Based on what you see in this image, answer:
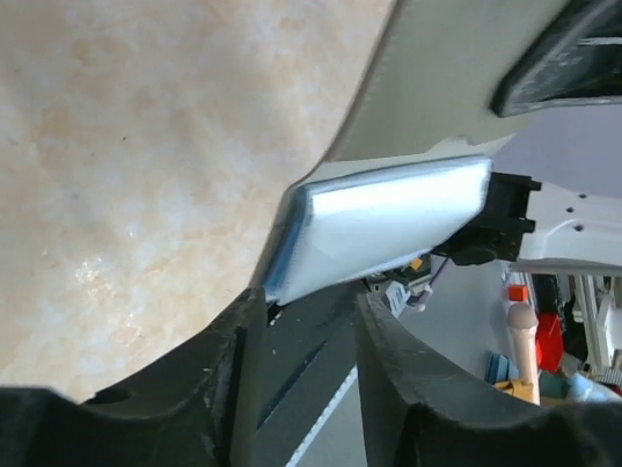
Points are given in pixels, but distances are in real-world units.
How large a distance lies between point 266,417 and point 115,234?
206 mm

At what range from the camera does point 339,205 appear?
177 mm

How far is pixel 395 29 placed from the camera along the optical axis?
0.403ft

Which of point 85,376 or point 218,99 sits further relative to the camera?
point 218,99

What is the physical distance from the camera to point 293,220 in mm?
180

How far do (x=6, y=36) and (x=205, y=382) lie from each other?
0.28 meters

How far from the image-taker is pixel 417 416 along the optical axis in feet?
0.20

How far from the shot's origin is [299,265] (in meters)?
0.19

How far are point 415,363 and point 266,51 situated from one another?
0.39 metres

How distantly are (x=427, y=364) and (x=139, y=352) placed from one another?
0.29 m

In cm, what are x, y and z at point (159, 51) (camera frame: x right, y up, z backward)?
(-10.7, 12.8, -35.2)

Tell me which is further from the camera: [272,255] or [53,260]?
[53,260]

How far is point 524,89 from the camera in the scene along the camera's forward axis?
0.560ft

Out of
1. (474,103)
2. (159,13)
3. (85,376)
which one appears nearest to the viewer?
(474,103)

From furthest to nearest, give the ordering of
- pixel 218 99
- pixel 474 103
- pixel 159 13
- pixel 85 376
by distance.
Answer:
pixel 218 99
pixel 159 13
pixel 85 376
pixel 474 103

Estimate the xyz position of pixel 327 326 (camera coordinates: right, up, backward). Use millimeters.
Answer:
(16, -91, -491)

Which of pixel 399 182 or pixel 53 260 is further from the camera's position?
pixel 53 260

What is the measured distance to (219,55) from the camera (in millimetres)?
394

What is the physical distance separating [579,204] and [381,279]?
21.1cm

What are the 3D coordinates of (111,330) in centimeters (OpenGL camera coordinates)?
(-13.0, -6.3, -32.3)

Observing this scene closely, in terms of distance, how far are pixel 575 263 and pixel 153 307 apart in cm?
39.5

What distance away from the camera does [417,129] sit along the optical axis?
162 millimetres

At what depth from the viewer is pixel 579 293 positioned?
4.459 ft
